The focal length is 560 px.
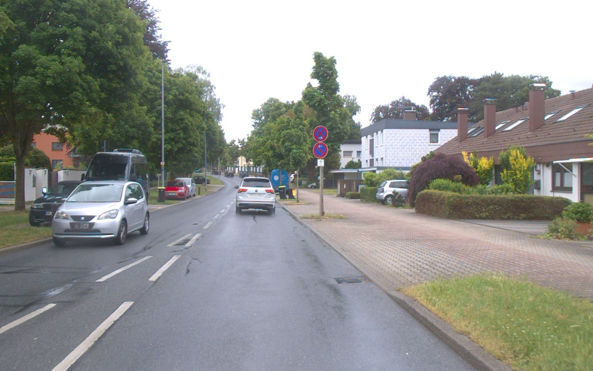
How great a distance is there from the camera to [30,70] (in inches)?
775

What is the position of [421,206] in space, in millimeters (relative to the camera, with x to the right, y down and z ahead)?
(5582, 881, 25148)

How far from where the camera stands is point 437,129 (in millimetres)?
57540

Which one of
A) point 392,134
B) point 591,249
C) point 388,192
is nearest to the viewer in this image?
point 591,249

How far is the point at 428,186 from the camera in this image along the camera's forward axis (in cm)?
2475

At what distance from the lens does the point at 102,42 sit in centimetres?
2090

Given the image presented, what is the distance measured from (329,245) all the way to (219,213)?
11775mm

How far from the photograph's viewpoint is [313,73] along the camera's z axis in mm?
23812

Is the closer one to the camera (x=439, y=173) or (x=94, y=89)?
(x=94, y=89)

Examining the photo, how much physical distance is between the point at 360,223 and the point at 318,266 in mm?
8647

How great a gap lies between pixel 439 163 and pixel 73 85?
18.2 metres

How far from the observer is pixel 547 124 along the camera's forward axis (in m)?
28.5

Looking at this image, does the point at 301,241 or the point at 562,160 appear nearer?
the point at 301,241

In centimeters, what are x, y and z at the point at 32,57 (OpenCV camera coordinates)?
(-919, -425, 1944)

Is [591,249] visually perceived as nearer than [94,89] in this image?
Yes

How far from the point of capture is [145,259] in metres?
10.8

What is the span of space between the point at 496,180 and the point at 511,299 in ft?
86.9

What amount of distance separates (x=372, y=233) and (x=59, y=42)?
13.7m

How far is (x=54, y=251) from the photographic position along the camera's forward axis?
1245cm

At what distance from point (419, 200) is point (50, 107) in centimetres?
1647

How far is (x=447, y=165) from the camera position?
96.8 feet

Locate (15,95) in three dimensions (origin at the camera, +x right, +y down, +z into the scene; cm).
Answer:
(-1109, -338, 2202)

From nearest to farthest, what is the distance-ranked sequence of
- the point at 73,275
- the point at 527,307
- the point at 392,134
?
the point at 527,307
the point at 73,275
the point at 392,134
